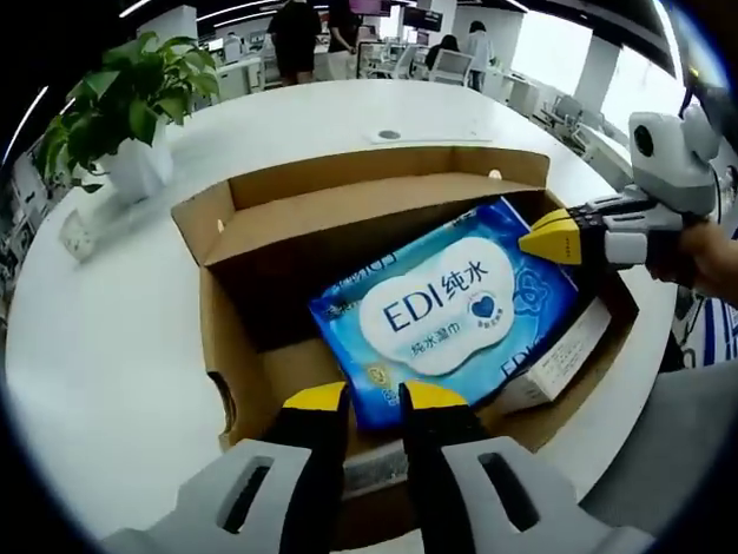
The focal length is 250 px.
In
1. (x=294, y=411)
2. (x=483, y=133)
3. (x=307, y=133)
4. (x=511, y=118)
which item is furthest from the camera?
(x=511, y=118)

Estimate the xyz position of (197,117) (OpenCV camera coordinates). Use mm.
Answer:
(-578, -527, 554)

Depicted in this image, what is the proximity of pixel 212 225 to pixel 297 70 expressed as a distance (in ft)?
9.033

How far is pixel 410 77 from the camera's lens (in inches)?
83.26

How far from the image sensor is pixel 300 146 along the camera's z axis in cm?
37.2

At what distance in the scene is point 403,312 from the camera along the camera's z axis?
0.497ft

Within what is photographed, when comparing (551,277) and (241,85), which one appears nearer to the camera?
(551,277)

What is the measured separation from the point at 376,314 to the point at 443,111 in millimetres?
635

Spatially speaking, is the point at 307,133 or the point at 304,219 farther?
the point at 307,133

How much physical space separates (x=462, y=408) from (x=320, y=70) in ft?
10.309

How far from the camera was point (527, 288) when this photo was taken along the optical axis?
0.478ft

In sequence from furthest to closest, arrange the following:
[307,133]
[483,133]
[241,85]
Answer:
1. [241,85]
2. [483,133]
3. [307,133]

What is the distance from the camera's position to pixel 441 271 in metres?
0.158

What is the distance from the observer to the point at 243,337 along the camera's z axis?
148 millimetres

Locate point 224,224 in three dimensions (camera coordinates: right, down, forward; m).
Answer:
(-0.127, -0.046, 0.190)

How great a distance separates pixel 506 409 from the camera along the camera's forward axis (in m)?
0.149

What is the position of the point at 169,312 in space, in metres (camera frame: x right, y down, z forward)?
(-0.207, 0.038, 0.195)

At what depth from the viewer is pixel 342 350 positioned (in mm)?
149

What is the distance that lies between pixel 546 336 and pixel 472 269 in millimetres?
71

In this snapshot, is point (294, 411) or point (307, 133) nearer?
point (294, 411)

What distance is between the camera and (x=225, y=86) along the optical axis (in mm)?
1776

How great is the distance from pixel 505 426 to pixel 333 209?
0.677 ft

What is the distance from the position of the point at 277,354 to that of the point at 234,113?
0.693 meters
